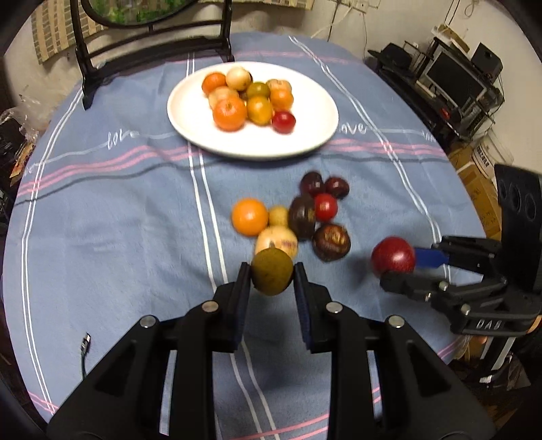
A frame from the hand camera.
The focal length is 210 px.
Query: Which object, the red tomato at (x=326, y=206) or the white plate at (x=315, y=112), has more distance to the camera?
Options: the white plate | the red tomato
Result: the white plate
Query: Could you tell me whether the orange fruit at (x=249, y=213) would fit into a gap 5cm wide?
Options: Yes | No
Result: Yes
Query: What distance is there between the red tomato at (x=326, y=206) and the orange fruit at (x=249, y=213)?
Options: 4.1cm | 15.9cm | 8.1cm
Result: 8.1cm
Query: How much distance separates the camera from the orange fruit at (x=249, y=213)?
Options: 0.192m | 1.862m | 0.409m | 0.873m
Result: 0.192m
